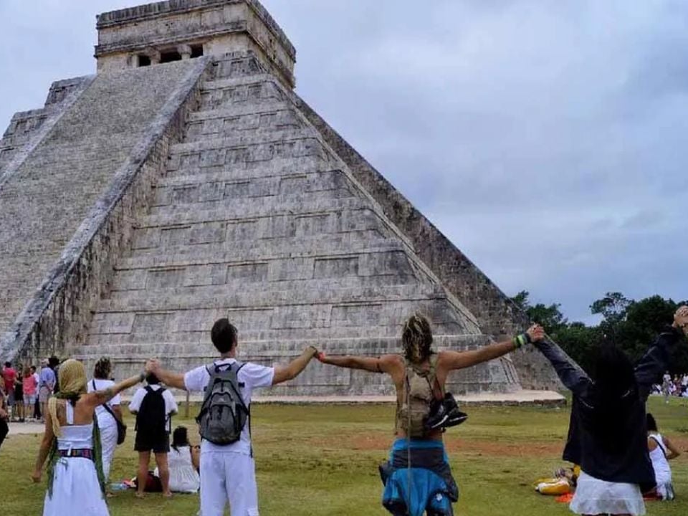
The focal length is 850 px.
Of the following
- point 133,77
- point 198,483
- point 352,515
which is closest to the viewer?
point 352,515

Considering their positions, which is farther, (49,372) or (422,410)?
(49,372)

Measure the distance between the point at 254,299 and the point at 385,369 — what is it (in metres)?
14.6

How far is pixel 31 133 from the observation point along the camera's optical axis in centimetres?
2721

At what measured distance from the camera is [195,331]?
18975mm

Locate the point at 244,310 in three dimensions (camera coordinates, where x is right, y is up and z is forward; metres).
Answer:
(-2.25, -1.18, 19.04)

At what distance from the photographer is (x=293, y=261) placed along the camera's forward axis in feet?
63.9

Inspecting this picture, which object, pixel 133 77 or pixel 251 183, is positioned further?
pixel 133 77

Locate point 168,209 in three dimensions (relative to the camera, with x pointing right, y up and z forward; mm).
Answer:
(-4593, 1269, 22139)

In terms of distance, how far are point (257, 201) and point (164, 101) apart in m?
7.03

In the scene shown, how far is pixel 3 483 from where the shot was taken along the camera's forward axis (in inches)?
323

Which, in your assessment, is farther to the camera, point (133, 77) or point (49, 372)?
point (133, 77)

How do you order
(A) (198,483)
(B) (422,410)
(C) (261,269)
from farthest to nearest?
(C) (261,269) → (A) (198,483) → (B) (422,410)

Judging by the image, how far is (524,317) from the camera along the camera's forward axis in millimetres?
22146

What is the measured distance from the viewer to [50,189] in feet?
76.7

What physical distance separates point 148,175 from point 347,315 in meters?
7.84

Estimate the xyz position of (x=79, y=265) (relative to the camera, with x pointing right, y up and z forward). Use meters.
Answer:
(-6.19, -0.18, 19.64)

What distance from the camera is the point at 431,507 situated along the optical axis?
4361 mm

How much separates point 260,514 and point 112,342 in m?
13.5

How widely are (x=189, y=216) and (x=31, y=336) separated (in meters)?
5.22

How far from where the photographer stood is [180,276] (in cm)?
2034

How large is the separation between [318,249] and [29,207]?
878 cm

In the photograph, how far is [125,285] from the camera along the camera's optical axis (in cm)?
2076
